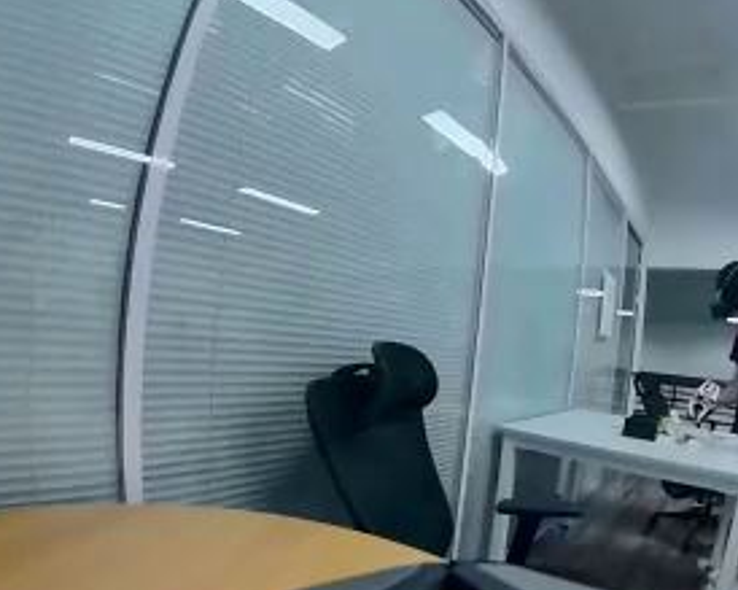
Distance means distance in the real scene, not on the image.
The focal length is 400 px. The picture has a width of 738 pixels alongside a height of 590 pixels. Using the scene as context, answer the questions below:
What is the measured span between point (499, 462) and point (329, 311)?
1.063 m

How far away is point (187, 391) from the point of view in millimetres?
766

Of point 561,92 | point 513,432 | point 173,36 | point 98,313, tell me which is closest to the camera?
point 98,313

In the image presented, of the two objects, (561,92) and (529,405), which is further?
(561,92)

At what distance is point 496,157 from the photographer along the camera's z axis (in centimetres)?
149.5

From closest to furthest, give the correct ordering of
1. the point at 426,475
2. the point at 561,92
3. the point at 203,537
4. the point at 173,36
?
the point at 203,537
the point at 173,36
the point at 426,475
the point at 561,92

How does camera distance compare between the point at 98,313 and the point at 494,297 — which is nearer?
the point at 98,313

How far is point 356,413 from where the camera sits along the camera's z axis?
0.821 m

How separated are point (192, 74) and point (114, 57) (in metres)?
0.149

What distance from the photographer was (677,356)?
10.977 ft

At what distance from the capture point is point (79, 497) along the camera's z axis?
609 mm

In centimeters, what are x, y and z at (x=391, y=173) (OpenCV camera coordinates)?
(5.8, -33.6, 113.4)

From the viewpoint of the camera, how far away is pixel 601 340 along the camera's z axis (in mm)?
2462

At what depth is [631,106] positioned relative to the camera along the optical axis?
2.599 meters

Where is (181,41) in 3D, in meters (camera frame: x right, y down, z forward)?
(-0.371, -0.497, 0.746)

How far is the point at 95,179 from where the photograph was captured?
0.664 metres

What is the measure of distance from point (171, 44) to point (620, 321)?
10.698 ft

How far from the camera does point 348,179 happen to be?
40.74 inches

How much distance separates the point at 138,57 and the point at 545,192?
1652 millimetres

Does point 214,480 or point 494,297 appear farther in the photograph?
point 494,297

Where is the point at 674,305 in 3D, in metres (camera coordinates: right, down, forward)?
(3.060, 0.000, 3.443)

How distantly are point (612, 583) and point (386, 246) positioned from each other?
5.667 ft

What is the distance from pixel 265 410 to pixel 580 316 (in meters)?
1.929
